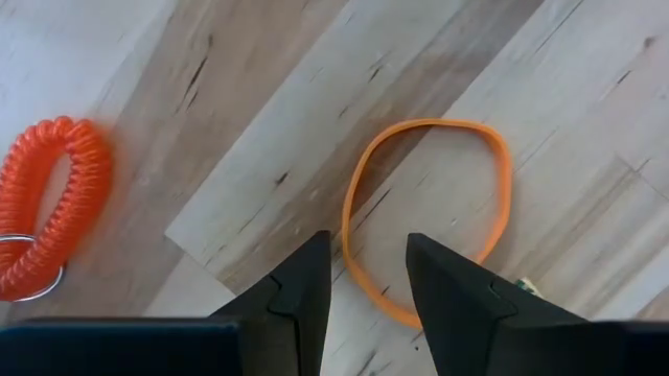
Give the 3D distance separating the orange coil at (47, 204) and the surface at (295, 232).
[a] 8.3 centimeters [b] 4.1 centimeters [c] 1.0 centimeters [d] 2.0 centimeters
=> a
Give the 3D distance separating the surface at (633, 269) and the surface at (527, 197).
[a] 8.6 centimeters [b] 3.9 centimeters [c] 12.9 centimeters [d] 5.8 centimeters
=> b
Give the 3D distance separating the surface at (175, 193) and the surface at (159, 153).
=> 1.4 centimeters
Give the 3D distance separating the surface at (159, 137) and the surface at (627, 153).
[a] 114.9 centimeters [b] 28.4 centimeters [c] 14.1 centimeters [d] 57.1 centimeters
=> c
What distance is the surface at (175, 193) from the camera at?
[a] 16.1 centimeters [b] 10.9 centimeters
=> b
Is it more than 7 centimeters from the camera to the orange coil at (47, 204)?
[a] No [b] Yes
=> b
